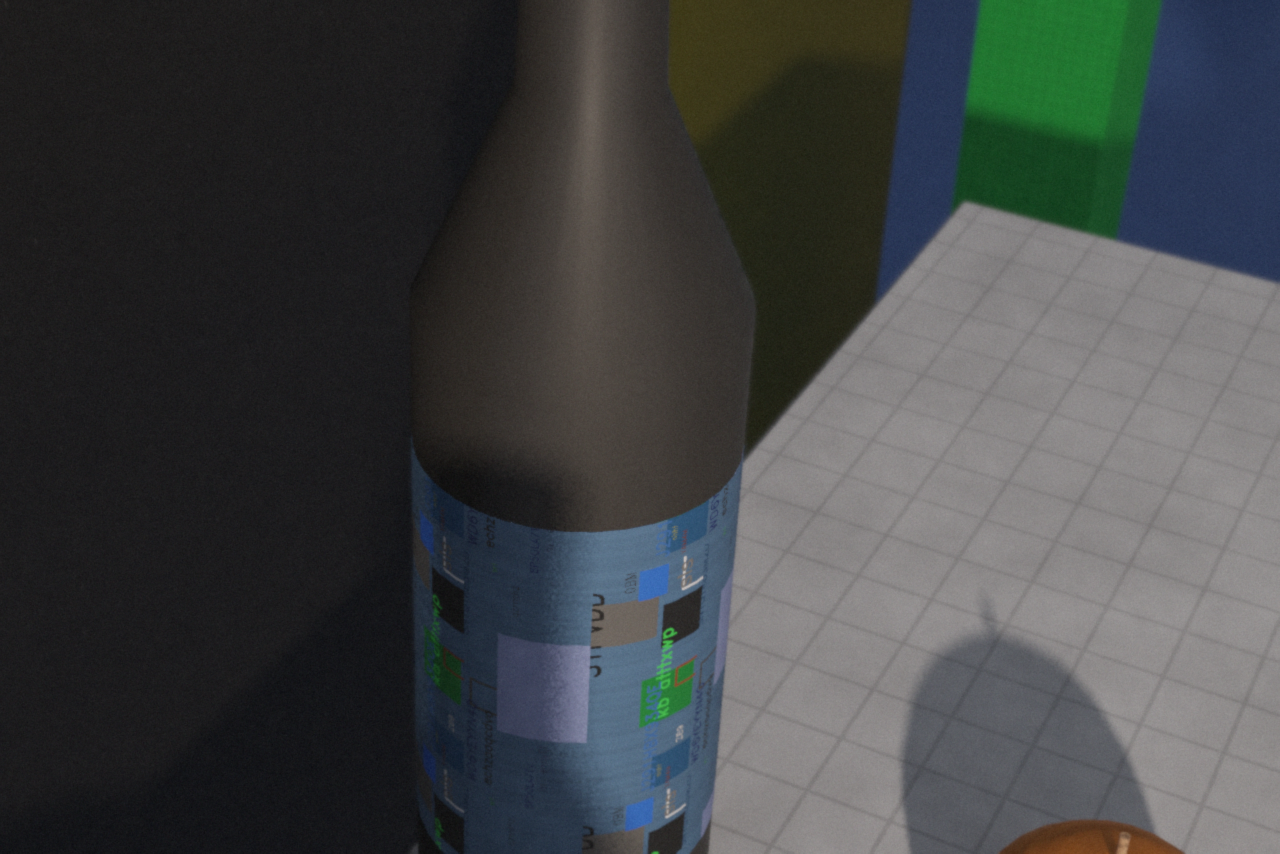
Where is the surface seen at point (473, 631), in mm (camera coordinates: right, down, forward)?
(-37, 46, 486)

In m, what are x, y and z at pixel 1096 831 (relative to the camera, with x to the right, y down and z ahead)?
(0.110, 0.097, 0.519)

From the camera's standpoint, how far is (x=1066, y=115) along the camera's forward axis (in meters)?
1.615

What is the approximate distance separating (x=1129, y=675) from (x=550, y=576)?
0.866ft

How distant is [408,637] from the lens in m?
1.028

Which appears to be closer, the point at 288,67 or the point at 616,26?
the point at 616,26

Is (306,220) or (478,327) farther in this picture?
(306,220)

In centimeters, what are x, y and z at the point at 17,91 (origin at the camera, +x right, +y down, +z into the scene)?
(-19.1, -10.3, 66.2)

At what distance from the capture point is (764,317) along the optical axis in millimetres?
2015

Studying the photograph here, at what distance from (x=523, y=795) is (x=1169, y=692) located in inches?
9.60

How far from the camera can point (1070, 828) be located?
0.523m

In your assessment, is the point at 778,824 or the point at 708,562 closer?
the point at 708,562

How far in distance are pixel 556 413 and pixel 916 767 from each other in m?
0.229

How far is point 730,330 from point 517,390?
48 millimetres

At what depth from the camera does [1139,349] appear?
2.722 feet

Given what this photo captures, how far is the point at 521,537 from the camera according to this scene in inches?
18.32

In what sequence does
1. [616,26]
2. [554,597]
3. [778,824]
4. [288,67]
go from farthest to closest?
1. [288,67]
2. [778,824]
3. [554,597]
4. [616,26]

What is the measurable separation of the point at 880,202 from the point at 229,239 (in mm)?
1519

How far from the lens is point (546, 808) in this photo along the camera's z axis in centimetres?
50.7

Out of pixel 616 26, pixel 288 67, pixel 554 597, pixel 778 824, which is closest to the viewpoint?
pixel 616 26

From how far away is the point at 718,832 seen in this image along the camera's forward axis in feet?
1.971

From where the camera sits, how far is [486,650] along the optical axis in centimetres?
48.7
